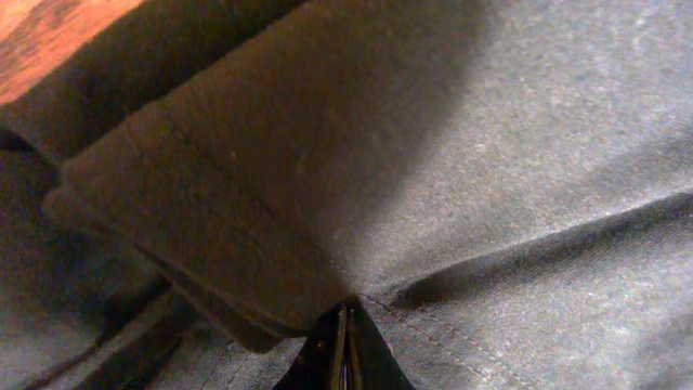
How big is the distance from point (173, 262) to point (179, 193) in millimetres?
19

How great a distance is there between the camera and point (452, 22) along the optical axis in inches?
2.93

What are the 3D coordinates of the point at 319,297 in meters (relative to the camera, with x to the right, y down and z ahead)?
(-0.008, 0.028, 0.096)

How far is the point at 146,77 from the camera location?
7.6 cm

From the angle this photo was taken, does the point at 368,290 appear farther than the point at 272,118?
Yes

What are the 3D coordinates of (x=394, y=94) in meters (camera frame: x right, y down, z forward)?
(0.011, -0.023, 0.081)

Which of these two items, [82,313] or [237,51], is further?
[82,313]

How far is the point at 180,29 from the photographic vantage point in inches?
2.90

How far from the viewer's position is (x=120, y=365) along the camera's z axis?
0.106 m

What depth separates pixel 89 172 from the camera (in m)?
0.077

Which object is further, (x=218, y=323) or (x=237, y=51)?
(x=218, y=323)

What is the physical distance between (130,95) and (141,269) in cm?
4.6

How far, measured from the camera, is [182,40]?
2.93 inches

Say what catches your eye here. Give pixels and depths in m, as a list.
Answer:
- cloth [455, 163]: 0.091 m

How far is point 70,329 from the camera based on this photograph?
0.320 feet

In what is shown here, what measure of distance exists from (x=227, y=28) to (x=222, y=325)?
0.076 m

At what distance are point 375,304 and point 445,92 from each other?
0.065m

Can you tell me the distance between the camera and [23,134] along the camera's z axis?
0.246 feet
